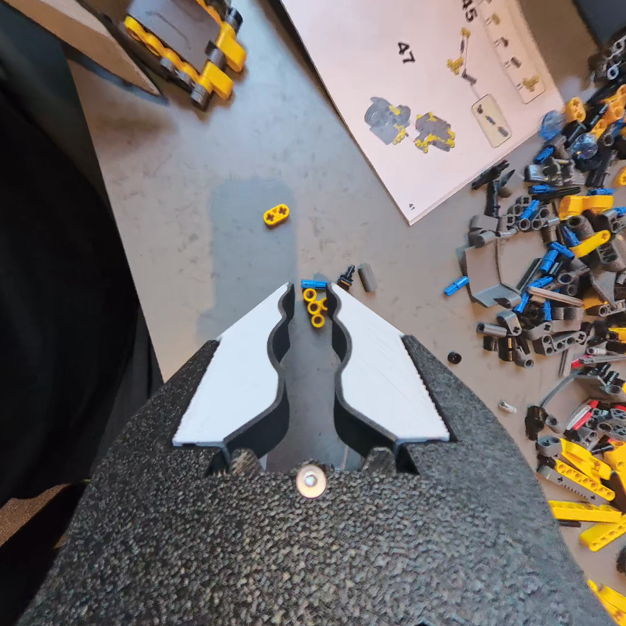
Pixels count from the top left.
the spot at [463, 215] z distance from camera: 16.7 centimetres
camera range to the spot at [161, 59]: 13.0 centimetres
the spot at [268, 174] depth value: 15.2 centimetres
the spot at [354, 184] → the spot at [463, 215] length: 7.3 centimetres
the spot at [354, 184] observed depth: 15.9 centimetres
